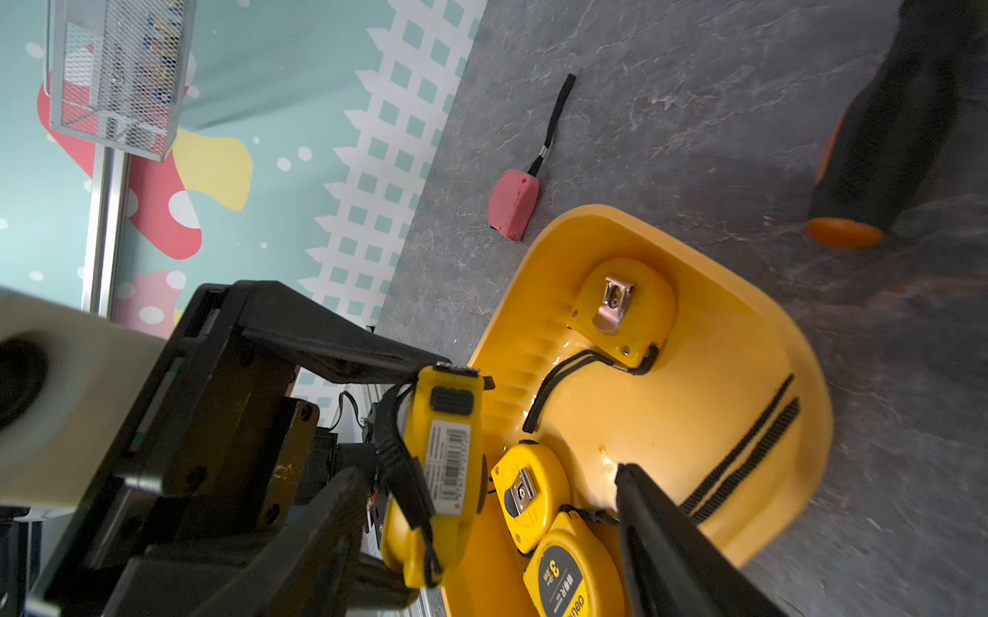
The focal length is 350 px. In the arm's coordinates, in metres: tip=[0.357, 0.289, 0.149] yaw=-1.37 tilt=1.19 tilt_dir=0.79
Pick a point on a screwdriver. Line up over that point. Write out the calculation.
Screwdriver: pixel (862, 172)
Where the gripper would land: (713, 485)
Offset right in the image ≈ 0.087 m
Offset up in the image ≈ 0.101 m
Image right, in the arm's axes = (cos(yaw), sin(yaw)) = (cos(-1.37), sin(-1.37)) = (0.199, -0.980)
Image up, in the arm's axes = (-sin(yaw), cos(yaw)) = (0.980, 0.199)
Move = offset right × image right + offset up × image up = 0.087 × (0.199, -0.980) + 0.101 × (0.980, 0.199) = (0.116, -0.065) m
New position = tip + move = (0.357, 0.289) + (0.116, -0.065) = (0.473, 0.224) m
Length of the move = √(0.116² + (-0.065)²) = 0.133 m
Already lined up (within 0.02 m)? 0.133 ≥ 0.02, so no
